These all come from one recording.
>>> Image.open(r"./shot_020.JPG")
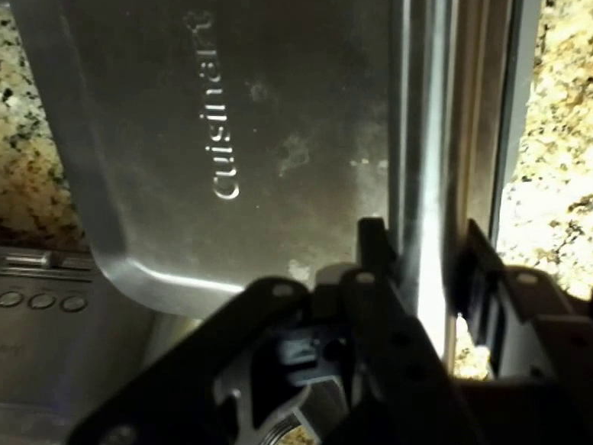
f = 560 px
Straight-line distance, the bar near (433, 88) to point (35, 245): 48 centimetres.
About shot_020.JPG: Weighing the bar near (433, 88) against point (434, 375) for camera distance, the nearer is point (434, 375).
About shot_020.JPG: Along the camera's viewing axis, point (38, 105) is 45 centimetres out.
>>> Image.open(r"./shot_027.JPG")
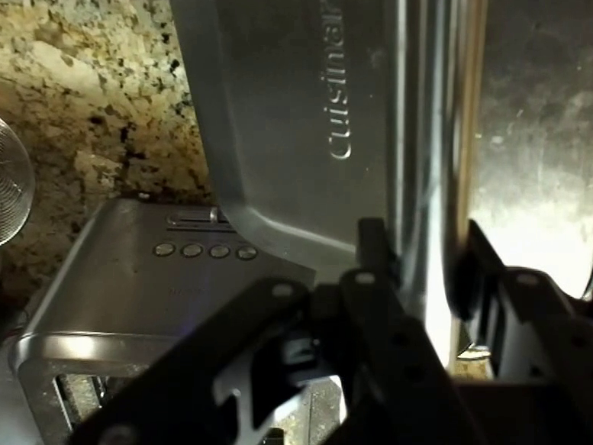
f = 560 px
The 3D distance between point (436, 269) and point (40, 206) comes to 52 centimetres.
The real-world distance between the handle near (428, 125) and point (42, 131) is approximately 48 centimetres.
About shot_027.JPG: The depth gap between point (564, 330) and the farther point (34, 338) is 32 centimetres.
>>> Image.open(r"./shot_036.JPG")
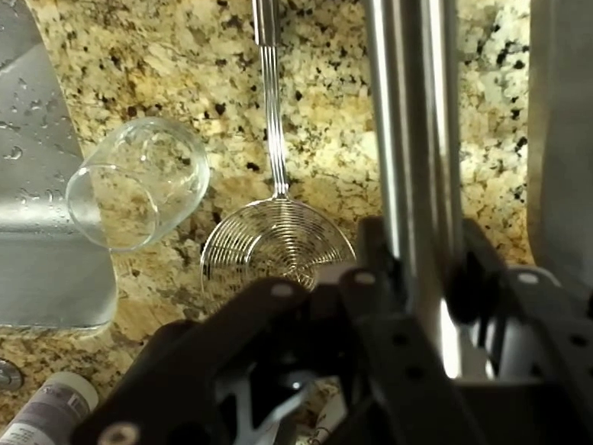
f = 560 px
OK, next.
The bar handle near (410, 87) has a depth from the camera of 12 centimetres.
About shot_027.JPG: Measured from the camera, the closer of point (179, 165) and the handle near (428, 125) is the handle near (428, 125).
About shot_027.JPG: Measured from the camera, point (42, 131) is 52 centimetres away.
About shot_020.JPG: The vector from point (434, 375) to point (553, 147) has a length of 43 centimetres.
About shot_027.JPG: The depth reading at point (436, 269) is 15 centimetres.
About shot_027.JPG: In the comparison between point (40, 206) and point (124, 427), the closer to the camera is point (124, 427).
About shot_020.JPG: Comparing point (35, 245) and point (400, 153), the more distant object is point (35, 245).
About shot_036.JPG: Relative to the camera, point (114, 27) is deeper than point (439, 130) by 31 centimetres.
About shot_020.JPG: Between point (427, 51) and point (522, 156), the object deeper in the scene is point (522, 156).
